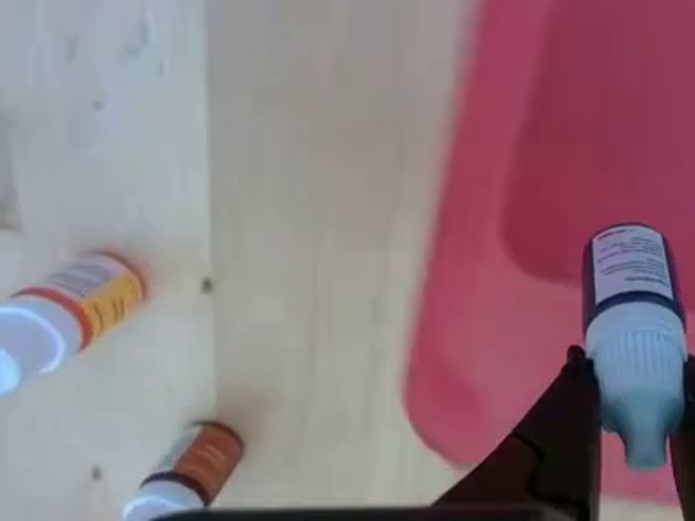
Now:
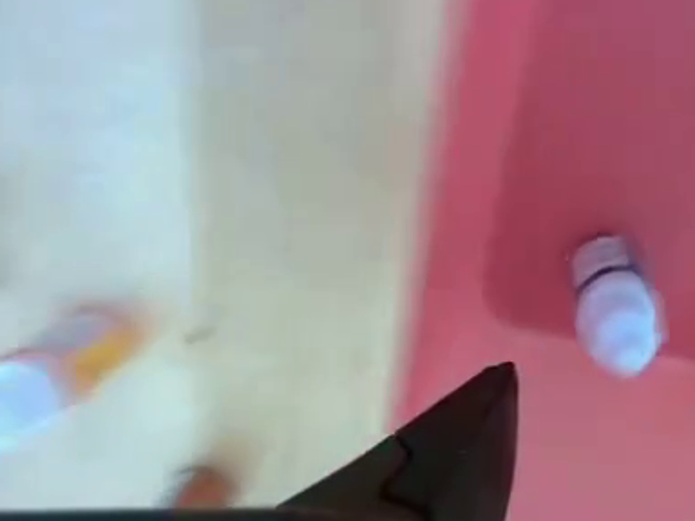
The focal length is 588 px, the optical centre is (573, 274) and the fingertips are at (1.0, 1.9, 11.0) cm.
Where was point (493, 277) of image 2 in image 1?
[509, 218]
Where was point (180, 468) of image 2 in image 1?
[190, 421]
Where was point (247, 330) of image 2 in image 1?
[258, 279]
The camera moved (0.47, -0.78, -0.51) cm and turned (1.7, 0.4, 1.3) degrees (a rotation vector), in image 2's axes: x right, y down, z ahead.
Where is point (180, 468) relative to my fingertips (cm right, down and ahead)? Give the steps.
Same point in image 1: (190, 421)
Lens distortion: small, but the point shifts too little to triangulate reliably
Estimated depth: about 18.9 cm
Right of the camera: about -12.8 cm
Down from the camera: about 6.3 cm
Offset = (right, down, depth) - fingertips = (-12.8, 6.3, 18.9) - (1.0, 1.9, 11.0) = (-13.8, 4.4, 7.9) cm
Between the fingers? no
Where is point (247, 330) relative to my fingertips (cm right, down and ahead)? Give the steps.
Same point in image 1: (258, 279)
Lens distortion: small
Without the rotation = (258, 279) rotated by (-1.7, -0.4, -1.3) degrees = (253, 304)
Disparity in y = 304 - 330 = -26 px
Pixels from centre = 304 - 274 = 30 px
Depth = (focal length * move down - pixels from centre * move ahead) / disparity = (588 * (-0.78) - 30 * (-0.51)) / (-26) = (-458.64 - (-15.3)) / (-26) = -443.34 / (-26) = 17.1 cm
Right of the camera = (x - centre x) * depth / focal length = (247 - 573) * 17.1 / 588 = -9.5 cm
Down from the camera = (y - centre y) * depth / focal length = (330 - 274) * 17.1 / 588 = 1.6 cm
Offset = (right, down, depth) - fingertips = (-9.5, 1.6, 17.1) - (1.0, 1.9, 11.0) = (-10.5, -0.3, 6.1) cm
Between the fingers? no
